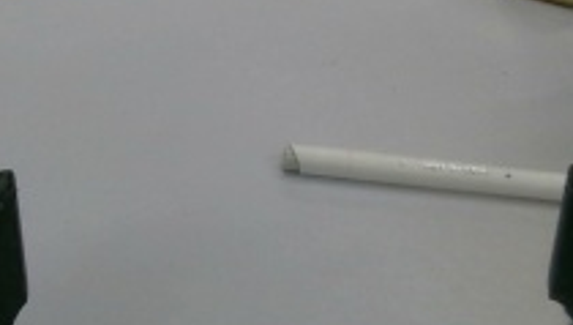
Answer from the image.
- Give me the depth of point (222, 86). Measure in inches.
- Point (222, 86) is at a depth of 12.5 inches.
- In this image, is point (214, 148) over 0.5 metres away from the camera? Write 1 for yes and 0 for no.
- 0
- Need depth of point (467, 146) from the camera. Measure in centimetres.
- The camera sees point (467, 146) at a depth of 30.7 centimetres.
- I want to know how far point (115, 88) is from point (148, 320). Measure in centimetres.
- Straight-line distance, point (115, 88) to point (148, 320): 14.2 centimetres.
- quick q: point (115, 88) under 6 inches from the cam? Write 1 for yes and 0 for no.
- 0
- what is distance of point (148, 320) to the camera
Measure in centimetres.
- The distance from the camera to point (148, 320) is 19.9 centimetres.
